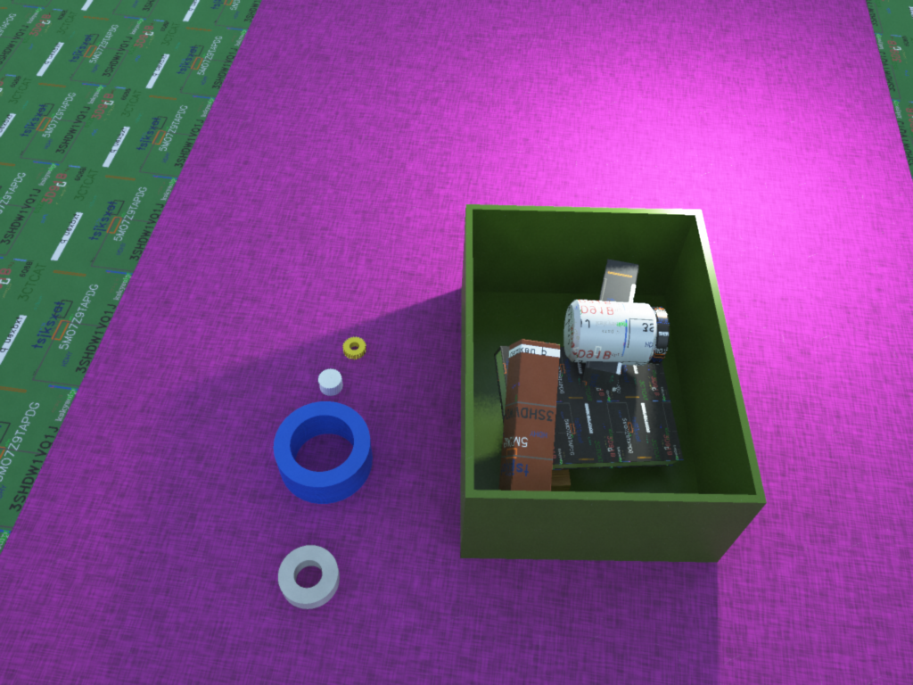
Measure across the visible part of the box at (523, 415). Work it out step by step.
Real span ≈ 5.4 cm
Endpoints: (505, 414), (555, 418)
Span in the image = sqrt((555 - 505)^2 + (418 - 414)^2) = 50 px
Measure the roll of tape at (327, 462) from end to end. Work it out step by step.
Real span ≈ 12.3 cm
Endpoints: (308, 404), (340, 499)
Span in the image = sqrt((340 - 308)^2 + (499 - 404)^2) = 100 px
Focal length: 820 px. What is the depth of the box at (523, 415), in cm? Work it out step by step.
Depth = focal length * real span / span in the image = 820 * 5.4 / 50 = 88.6 cm
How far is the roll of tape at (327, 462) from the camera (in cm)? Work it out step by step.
Depth = focal length * real span / span in the image = 820 * 12.3 / 100 = 100.9 cm
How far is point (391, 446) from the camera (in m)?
1.03
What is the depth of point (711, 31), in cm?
154.3
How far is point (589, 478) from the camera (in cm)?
100.6
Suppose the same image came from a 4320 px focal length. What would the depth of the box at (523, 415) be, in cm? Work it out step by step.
Depth = focal length * real span / span in the image = 4320 * 5.4 / 50 = 466.6 cm
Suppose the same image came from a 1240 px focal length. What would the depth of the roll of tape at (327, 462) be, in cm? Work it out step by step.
Depth = focal length * real span / span in the image = 1240 * 12.3 / 100 = 152.5 cm
